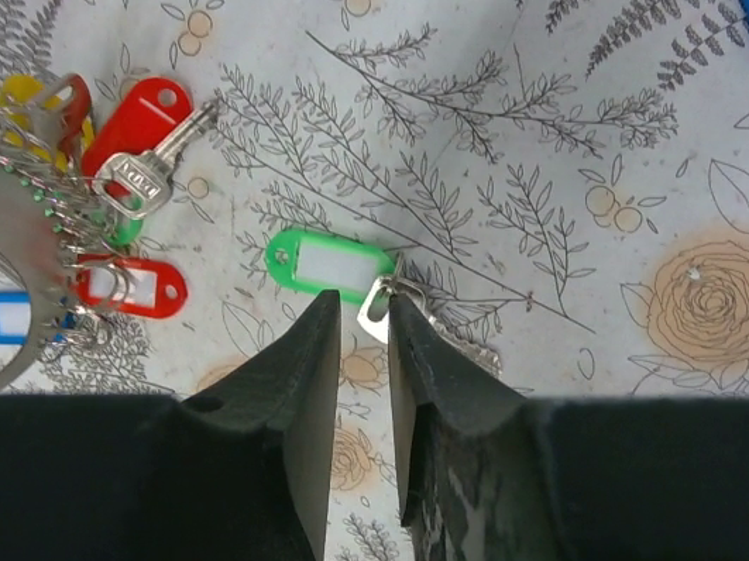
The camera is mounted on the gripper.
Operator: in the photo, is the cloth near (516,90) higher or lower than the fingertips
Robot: In the photo, the cloth near (516,90) appears higher than the fingertips.
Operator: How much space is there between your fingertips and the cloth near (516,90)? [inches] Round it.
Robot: 3 in away.
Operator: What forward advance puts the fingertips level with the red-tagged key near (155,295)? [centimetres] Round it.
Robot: Approx. 4 cm.
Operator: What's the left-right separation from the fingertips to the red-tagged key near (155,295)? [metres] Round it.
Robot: Approximately 0.08 m left.
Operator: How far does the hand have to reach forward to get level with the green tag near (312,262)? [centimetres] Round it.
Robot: 4 cm.
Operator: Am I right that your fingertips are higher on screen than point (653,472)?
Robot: Yes.
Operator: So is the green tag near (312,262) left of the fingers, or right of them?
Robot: My answer: left.
